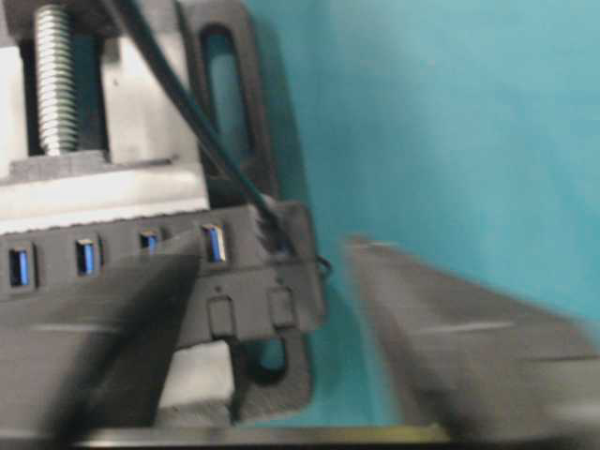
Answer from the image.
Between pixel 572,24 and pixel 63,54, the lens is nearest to pixel 63,54.
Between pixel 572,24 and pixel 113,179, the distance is 24.1 centimeters.
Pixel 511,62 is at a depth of 29.9 centimeters.
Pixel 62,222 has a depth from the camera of 20.3 centimeters.
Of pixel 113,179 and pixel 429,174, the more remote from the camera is pixel 429,174.
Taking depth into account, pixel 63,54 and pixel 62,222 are 7.1 centimeters apart.
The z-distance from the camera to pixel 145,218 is 20.5 centimeters.
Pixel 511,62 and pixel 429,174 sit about 7.5 centimeters from each other.
